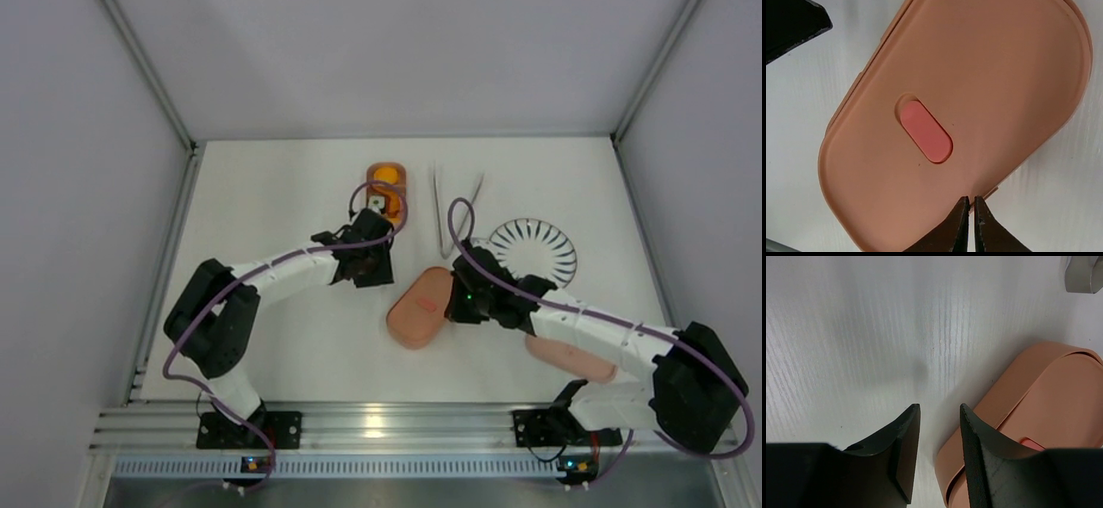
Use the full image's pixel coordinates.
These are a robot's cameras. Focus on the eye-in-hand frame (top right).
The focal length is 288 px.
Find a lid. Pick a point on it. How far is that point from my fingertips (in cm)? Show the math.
Where the fingertips would meet: pixel (970, 199), depth ≈ 14.9 cm
Lid: pixel (963, 79), depth ≈ 14.6 cm
Ahead = object depth − fingertip depth = 14.6 − 14.9 = -0.3 cm
Right of the fingertips ≈ -0.3 cm
Down from the fingertips ≈ -6.2 cm
Distance = √(ahead² + right² + down²) = √((-0.3)² + (-0.3)² + (-6.2)²) = 6.2 cm
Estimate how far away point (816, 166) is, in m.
0.275
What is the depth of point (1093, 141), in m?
0.178
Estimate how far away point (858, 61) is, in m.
0.221
